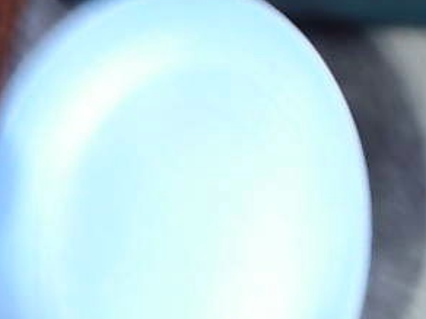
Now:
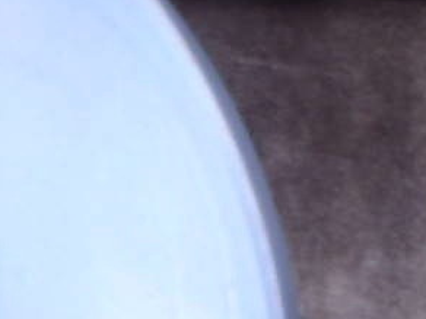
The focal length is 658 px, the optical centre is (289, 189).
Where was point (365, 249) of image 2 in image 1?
[409, 241]
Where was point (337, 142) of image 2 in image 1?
[388, 149]
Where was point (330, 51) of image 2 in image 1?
[383, 74]
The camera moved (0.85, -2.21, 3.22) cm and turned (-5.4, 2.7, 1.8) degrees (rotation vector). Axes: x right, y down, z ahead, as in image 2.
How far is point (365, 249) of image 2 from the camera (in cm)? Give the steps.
Match in image 1: (409, 241)
Lens distortion: small
With the camera's turn undone = (409, 241) rotated by (5.4, -2.7, -1.8) degrees = (377, 175)
Parallax in y = 175 - 249 = -74 px
Pixels from centre = 175 - 189 = -14 px
Depth = (focal length * move down - pixels from centre * move ahead) / parallax = (658 * (-2.21) - (-14) * 3.22) / (-74) = (-1454.18 - (-45.08)) / (-74) = -1409.1 / (-74) = 19.0 cm
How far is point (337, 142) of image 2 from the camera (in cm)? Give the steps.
Match in image 1: (388, 149)
Lens distortion: small
With the camera's turn undone = (388, 149) rotated by (5.4, -2.7, -1.8) degrees = (355, 84)
Parallax in y = 84 - 142 = -58 px
Pixels from centre = 84 - 189 = -105 px
Depth = (focal length * move down - pixels from centre * move ahead) / parallax = (658 * (-2.21) - (-105) * 3.22) / (-58) = (-1454.18 - (-338.1)) / (-58) = -1116.08 / (-58) = 19.2 cm
